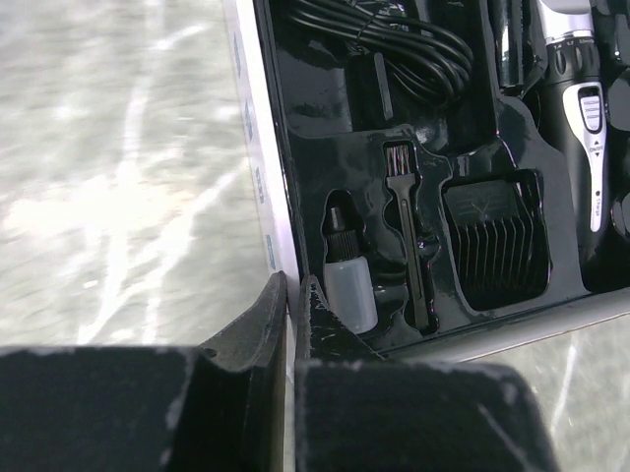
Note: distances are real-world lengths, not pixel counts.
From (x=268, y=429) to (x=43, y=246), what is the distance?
0.168 meters

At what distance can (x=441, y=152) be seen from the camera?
188 millimetres

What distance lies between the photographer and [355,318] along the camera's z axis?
0.160 m

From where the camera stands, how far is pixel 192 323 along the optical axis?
0.196m

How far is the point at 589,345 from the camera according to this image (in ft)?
0.833

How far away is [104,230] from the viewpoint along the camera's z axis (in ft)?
0.611

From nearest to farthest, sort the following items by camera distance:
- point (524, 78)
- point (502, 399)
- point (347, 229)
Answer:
point (502, 399) < point (347, 229) < point (524, 78)

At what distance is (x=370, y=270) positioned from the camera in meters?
0.164

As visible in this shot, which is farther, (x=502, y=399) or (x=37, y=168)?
(x=37, y=168)

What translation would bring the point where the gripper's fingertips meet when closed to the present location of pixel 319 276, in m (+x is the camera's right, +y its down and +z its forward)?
(0.008, -0.002, 0.010)

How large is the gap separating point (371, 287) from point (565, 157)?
0.126m

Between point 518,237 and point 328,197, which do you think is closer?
point 328,197

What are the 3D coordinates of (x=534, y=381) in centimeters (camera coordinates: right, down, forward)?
(14.1, 9.1, 24.4)

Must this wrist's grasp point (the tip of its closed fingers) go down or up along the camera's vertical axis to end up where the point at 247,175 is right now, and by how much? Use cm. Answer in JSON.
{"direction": "up", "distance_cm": 5.1}

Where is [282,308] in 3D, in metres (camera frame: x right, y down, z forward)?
(-0.009, 0.019, 0.107)

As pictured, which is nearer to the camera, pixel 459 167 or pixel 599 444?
pixel 459 167

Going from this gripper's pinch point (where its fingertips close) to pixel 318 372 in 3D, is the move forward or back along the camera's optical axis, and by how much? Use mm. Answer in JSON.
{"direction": "back", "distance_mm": 116}

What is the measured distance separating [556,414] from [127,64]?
32.6 centimetres

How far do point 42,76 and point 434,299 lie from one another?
0.695ft

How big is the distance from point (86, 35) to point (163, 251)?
111mm

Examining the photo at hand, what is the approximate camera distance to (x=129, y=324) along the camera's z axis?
0.189m

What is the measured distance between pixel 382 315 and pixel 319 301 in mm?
65

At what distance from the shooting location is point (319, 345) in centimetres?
8.1

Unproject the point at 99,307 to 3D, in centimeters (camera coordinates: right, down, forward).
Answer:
(-10.4, 3.3, 18.6)

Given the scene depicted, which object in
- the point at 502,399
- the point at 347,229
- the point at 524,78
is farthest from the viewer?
the point at 524,78

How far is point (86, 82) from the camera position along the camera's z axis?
0.184 meters

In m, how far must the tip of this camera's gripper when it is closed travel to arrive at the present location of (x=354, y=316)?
0.029
